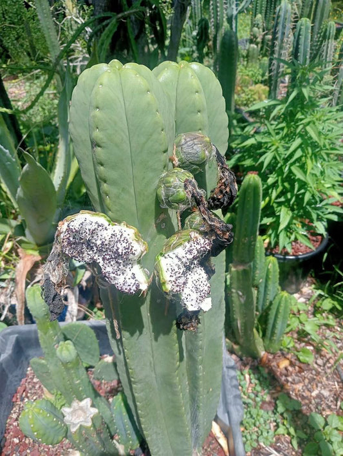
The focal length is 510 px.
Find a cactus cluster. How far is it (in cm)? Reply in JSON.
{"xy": [254, 282], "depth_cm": 122.0}
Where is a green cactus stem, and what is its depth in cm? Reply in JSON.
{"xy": [128, 192], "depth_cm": 73.1}
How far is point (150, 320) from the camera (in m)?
0.811
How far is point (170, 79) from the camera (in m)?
0.760
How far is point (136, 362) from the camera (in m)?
0.831
